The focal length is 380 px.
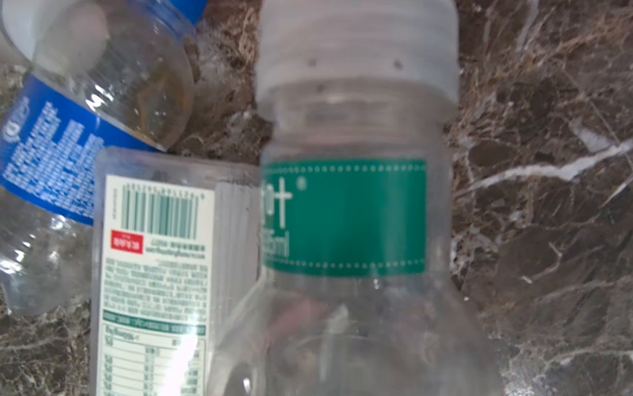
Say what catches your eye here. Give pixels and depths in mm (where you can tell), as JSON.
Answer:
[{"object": "red-label bottle", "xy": [150, 322], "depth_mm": 132}, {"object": "green-band bottle", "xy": [355, 311]}]

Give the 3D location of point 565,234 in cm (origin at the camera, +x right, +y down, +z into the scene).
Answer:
(11.6, 1.6, 16.6)

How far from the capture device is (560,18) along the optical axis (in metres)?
0.178

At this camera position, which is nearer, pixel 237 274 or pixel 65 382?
pixel 237 274

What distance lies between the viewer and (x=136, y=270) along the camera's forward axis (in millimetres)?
133

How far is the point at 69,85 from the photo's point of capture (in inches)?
6.44

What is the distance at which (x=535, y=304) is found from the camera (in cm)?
16.6

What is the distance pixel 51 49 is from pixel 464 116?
0.578ft

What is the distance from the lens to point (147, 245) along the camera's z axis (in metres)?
0.132

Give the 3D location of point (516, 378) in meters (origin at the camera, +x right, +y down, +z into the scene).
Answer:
(0.095, 0.080, 0.164)

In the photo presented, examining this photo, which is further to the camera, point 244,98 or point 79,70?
point 244,98

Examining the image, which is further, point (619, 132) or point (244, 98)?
point (244, 98)

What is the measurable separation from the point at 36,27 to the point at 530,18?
219 millimetres

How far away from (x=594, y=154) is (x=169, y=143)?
199 mm

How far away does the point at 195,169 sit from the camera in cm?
13.2

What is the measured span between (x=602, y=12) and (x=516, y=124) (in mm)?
59

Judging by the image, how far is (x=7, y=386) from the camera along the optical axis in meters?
0.224

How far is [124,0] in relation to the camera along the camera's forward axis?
0.605 ft
